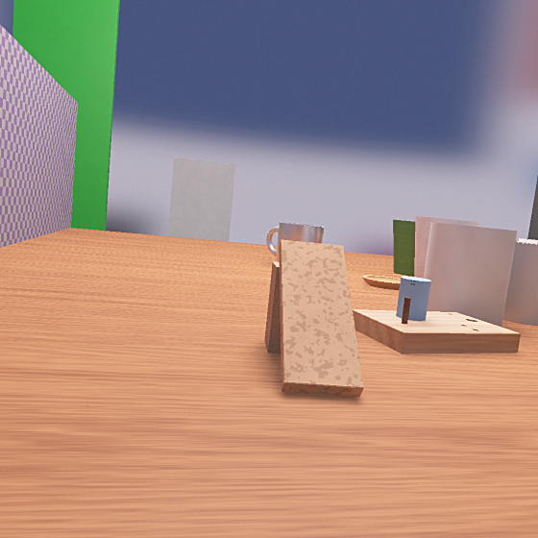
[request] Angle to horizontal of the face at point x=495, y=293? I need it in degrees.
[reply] 89 degrees.
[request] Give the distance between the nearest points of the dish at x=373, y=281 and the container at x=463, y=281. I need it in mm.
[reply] 129 millimeters.
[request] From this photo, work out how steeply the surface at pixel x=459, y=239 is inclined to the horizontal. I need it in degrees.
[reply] 90 degrees.
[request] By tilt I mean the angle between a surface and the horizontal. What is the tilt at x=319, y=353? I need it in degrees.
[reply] 39 degrees.
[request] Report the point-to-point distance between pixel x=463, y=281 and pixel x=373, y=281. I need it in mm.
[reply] 220 millimeters.
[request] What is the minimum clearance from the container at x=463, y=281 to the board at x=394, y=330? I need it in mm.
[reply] 14 millimeters.
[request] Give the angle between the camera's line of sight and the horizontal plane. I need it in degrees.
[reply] 7 degrees.
